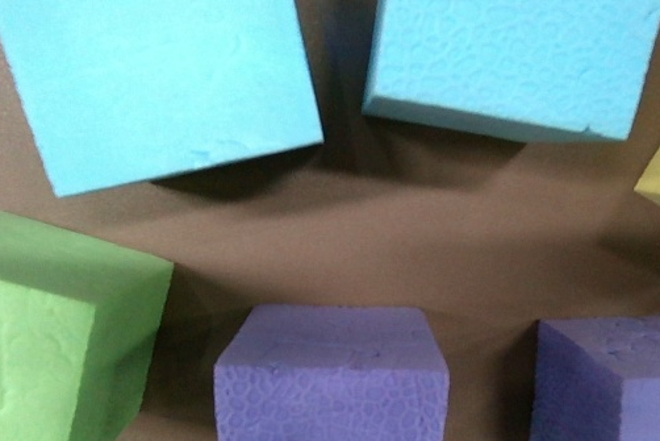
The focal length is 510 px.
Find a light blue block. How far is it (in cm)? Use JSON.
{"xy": [159, 73], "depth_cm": 10.7}
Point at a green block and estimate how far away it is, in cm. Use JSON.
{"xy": [51, 310], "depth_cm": 11.8}
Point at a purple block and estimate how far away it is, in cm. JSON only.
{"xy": [656, 435], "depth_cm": 13.5}
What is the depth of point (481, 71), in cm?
10.8
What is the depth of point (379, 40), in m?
0.110
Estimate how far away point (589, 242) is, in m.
0.183
